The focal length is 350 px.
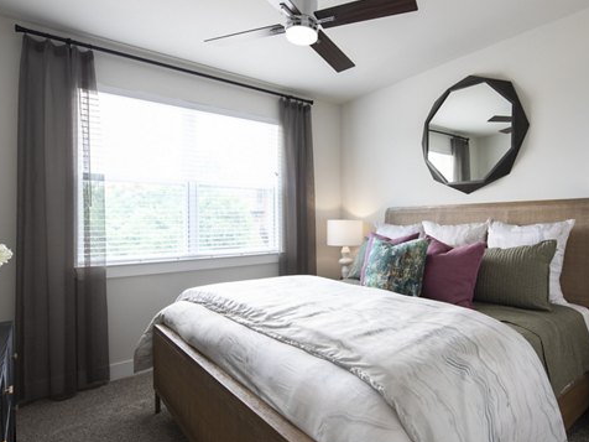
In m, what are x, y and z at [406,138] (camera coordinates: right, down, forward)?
(1.13, -0.83, 3.49)

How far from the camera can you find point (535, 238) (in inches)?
87.7

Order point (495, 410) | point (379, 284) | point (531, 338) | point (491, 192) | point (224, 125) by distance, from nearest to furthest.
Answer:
point (495, 410)
point (531, 338)
point (379, 284)
point (491, 192)
point (224, 125)

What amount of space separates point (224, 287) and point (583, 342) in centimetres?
214

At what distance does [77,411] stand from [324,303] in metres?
1.89

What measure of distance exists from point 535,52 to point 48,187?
11.9 ft

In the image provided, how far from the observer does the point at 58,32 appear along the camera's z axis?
2727 millimetres

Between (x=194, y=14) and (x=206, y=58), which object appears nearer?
(x=194, y=14)

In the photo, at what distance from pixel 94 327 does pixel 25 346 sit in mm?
407

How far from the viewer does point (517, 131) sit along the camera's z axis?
2587 mm

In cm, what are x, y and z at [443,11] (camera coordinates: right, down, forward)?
(100, -140, 233)

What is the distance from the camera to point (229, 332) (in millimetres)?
1629

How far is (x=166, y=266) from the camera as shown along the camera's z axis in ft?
10.2

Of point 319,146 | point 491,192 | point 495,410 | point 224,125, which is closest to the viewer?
point 495,410

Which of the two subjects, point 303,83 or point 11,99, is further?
point 303,83

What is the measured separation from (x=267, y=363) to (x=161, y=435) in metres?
1.25

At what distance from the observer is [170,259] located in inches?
124

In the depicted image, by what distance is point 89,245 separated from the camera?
8.93 feet

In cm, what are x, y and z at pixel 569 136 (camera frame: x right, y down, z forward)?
(190, -58, 234)

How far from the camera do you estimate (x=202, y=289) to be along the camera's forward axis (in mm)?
2320

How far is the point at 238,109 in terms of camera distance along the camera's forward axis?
11.6ft

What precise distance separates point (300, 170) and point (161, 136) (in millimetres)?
1407

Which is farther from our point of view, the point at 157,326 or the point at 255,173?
the point at 255,173
